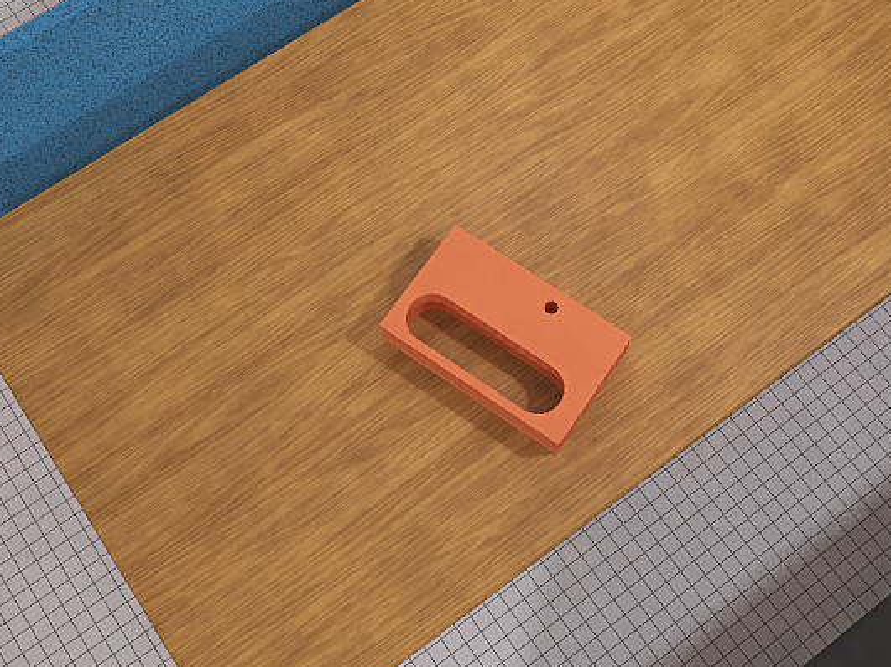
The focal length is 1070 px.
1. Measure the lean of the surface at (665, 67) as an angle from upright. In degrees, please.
90
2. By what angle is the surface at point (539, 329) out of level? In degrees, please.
0
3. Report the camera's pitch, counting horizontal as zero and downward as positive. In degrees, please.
72
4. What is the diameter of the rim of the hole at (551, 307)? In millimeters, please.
14
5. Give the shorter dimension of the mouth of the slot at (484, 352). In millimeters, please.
51
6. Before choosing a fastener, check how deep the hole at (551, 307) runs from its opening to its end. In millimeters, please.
16
